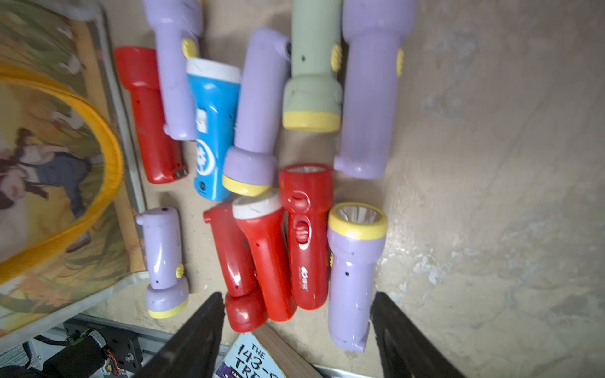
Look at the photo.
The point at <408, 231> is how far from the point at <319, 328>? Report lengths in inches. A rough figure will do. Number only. 6
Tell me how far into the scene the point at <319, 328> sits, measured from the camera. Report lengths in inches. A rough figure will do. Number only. 9
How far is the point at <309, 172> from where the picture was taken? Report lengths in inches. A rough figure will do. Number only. 6
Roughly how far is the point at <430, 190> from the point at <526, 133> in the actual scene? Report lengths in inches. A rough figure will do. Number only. 3
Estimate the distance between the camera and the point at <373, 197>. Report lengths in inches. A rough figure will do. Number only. 7
